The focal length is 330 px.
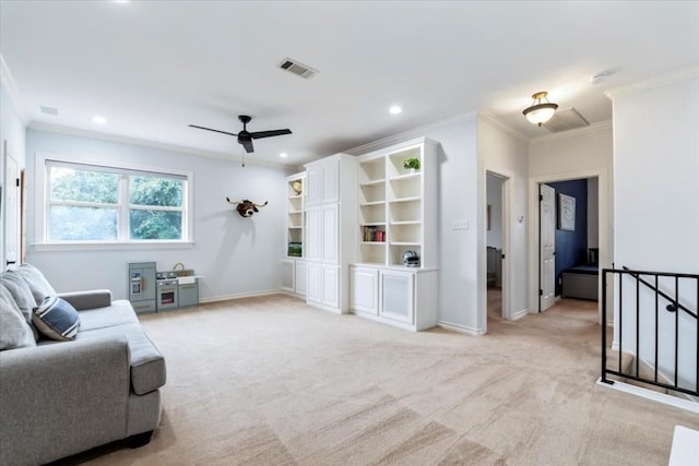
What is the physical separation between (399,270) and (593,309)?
347 centimetres

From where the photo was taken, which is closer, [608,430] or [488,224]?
[608,430]

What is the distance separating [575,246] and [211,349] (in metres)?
7.19

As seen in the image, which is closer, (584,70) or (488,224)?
(584,70)

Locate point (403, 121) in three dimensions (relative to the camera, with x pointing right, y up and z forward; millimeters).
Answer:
(721, 1485, 4367)

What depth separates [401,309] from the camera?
428 centimetres

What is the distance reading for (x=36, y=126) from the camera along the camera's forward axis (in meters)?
4.43

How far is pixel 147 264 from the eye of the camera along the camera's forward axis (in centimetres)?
514

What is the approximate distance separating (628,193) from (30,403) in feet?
15.9

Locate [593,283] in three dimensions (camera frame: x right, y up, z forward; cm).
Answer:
(438, -90, 588)

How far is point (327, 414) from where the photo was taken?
221 centimetres

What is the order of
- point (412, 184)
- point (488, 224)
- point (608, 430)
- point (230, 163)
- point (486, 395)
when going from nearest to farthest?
point (608, 430) < point (486, 395) < point (412, 184) < point (230, 163) < point (488, 224)

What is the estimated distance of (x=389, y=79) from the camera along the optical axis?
3168 millimetres

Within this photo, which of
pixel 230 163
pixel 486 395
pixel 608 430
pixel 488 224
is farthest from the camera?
pixel 488 224

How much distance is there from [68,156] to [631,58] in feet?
21.9

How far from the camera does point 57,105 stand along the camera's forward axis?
3.81 meters

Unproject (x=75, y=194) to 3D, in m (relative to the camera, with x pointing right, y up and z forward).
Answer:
(-4.02, 0.56, 4.82)

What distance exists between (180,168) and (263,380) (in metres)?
4.31

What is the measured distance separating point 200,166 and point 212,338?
10.8 feet

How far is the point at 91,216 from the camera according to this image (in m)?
4.92

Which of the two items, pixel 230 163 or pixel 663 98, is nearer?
pixel 663 98

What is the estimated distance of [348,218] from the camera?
201 inches

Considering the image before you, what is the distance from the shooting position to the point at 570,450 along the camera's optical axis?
184 cm
